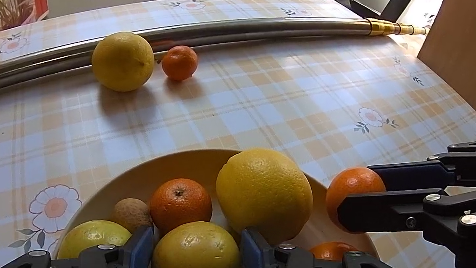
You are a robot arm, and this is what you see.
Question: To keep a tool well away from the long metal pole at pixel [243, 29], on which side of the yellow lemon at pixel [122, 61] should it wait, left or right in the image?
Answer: Left

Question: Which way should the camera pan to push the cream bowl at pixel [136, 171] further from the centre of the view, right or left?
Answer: Right

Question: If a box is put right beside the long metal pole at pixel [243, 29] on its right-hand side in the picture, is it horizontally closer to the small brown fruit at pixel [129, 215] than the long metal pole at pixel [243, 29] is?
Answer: No

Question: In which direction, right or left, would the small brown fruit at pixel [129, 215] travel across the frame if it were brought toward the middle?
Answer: Right

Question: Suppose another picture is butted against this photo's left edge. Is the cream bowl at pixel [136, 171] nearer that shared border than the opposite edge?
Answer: Yes

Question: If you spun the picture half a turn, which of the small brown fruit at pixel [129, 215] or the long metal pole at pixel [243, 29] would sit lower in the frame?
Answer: The long metal pole

